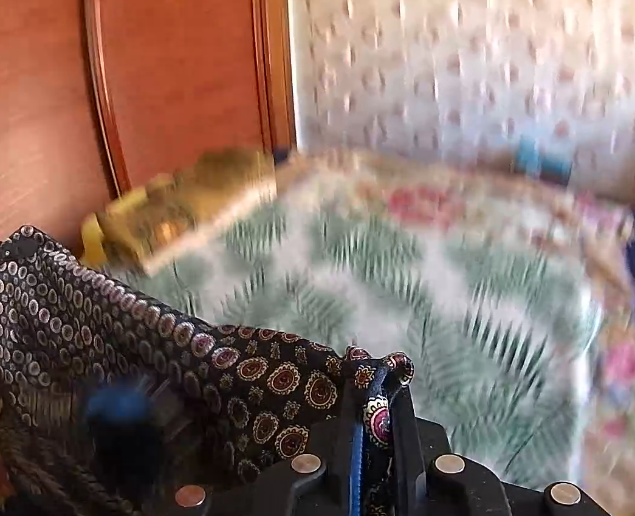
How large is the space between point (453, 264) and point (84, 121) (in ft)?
3.18

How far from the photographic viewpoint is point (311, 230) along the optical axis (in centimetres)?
54.9

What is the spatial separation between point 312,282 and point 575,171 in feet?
6.07

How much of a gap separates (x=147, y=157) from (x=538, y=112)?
1.78m

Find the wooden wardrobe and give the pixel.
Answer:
(14,64)

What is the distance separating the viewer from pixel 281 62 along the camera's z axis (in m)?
2.15

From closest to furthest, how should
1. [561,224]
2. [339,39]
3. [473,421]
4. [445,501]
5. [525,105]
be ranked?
1. [445,501]
2. [473,421]
3. [561,224]
4. [525,105]
5. [339,39]

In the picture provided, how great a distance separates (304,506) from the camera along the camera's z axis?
0.201ft

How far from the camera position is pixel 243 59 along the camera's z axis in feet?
4.11

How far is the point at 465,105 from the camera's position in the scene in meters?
1.81

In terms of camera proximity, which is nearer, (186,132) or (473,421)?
(473,421)

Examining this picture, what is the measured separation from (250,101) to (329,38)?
1.01 metres

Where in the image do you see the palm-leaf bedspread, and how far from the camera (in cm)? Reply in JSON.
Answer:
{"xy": [440, 295], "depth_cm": 40.0}

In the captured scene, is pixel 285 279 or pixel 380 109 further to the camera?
pixel 380 109

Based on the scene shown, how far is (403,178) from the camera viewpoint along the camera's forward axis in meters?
1.37

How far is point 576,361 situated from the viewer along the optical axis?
0.945 feet

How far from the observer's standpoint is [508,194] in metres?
1.20

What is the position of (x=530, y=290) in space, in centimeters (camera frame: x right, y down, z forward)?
(24.5, 3.4, 38.7)

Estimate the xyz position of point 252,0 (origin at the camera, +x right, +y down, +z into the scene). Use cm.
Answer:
(-28.4, -96.9, 116.5)
